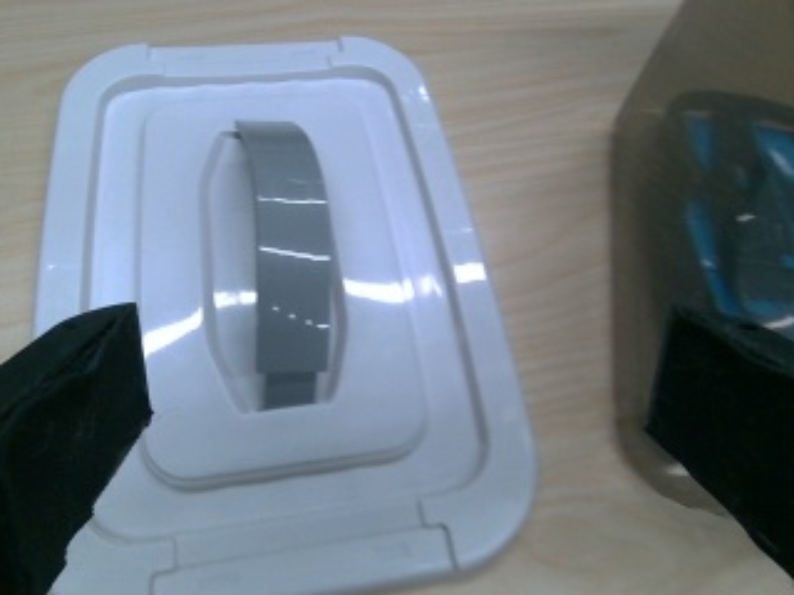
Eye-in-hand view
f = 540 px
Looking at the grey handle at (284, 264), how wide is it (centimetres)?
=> 2.4 cm
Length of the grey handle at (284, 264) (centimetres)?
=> 10.3 cm
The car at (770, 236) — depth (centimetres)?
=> 17.5 cm
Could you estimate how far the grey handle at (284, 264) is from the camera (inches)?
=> 6.7 in
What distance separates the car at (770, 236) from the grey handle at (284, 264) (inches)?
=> 6.3 in
